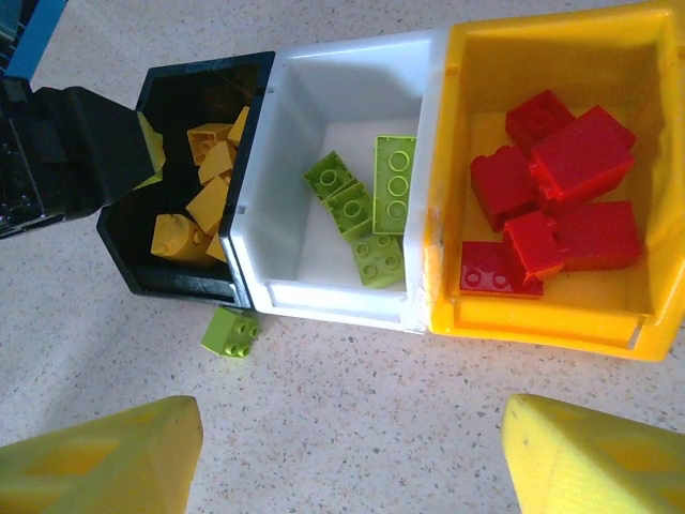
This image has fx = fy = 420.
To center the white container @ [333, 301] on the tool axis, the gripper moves 0.009 meters left and 0.069 meters down.
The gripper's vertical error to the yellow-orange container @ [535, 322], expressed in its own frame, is 0.057 meters down.
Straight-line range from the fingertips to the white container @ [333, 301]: 0.174 meters.
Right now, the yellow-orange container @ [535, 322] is 0.166 meters from the gripper tips.
